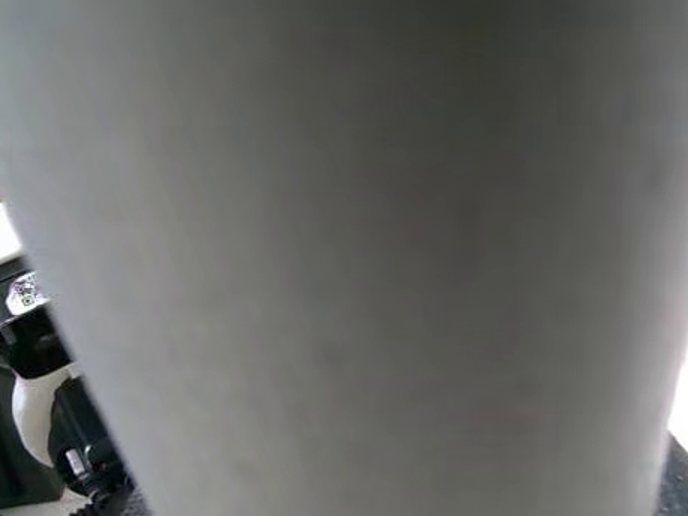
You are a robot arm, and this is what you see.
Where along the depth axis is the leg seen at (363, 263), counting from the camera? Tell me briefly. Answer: Looks like 4.5 cm.
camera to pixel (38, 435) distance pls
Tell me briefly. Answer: The depth is 22.5 cm.
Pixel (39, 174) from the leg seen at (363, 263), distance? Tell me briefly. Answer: Straight line: 2.7 cm.
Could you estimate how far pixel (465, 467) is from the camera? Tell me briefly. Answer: Pixel (465, 467) sits about 5.1 cm away.
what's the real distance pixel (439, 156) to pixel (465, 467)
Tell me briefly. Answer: Looks like 2.6 cm.
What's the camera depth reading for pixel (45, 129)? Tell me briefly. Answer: Roughly 4.7 cm.
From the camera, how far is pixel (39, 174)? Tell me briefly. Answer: Maybe 4.9 cm.
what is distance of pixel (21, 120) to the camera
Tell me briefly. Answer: Roughly 4.7 cm from the viewpoint.
